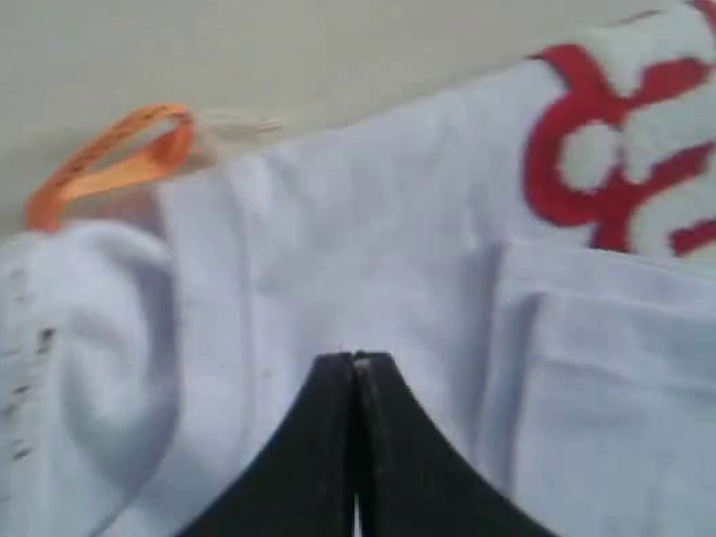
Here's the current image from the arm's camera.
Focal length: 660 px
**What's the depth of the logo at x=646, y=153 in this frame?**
232 millimetres

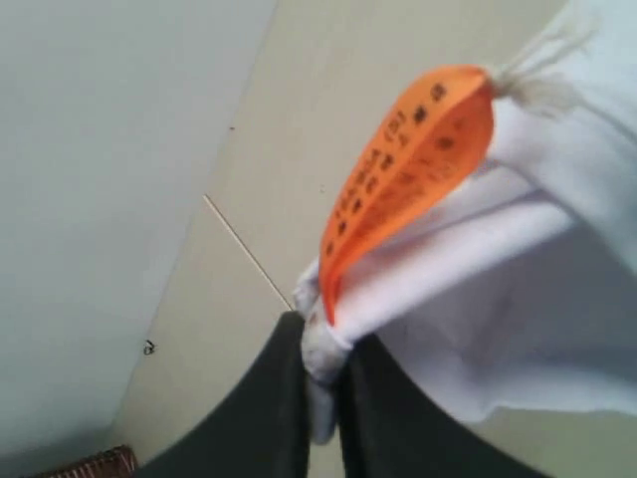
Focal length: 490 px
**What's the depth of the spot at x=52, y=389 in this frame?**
850 millimetres

